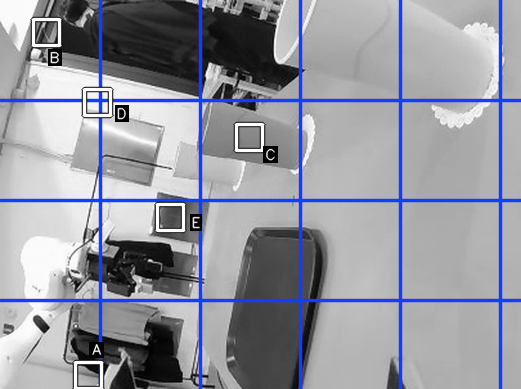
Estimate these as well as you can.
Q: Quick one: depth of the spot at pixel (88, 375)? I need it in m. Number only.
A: 4.07
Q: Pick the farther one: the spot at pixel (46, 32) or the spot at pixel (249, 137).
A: spot at pixel (46, 32)
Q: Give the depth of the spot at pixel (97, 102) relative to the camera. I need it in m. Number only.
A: 4.44
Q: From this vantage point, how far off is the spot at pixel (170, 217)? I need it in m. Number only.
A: 4.40
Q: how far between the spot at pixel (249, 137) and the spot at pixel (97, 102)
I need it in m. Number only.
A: 4.19
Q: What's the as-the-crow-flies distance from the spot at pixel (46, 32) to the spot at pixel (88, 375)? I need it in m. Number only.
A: 3.67
